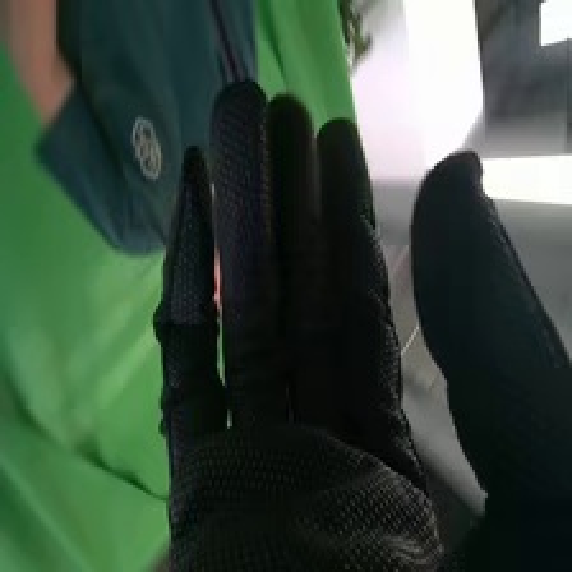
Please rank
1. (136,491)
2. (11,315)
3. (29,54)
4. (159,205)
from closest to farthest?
(29,54), (159,205), (11,315), (136,491)

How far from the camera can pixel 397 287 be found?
3410mm

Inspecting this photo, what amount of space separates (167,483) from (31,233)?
0.766 meters

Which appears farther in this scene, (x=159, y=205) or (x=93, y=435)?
(x=93, y=435)

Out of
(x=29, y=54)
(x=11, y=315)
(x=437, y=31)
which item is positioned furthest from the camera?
(x=437, y=31)

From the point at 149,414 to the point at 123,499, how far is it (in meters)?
0.219

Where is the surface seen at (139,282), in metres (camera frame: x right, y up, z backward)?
(-0.608, 0.004, -1.169)

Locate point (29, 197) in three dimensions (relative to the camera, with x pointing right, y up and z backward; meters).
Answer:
(-0.859, 0.161, -0.948)

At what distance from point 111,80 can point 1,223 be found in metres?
0.625

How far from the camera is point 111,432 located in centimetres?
115.9

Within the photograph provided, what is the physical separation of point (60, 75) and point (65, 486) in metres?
0.919

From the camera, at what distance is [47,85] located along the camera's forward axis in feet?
1.932

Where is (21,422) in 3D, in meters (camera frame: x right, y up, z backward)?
(-0.930, -0.272, -0.998)

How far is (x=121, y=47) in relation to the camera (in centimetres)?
61.4

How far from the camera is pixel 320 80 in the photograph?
4.801 feet

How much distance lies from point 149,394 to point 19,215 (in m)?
0.569

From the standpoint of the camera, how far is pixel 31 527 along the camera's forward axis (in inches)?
41.13

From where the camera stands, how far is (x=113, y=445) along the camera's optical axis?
46.07 inches

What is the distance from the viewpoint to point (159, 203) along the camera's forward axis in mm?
737

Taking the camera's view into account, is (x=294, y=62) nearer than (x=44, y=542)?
No

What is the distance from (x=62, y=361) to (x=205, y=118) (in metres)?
0.789

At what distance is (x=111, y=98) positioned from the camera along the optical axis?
63.7 cm

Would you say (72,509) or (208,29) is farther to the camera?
(72,509)
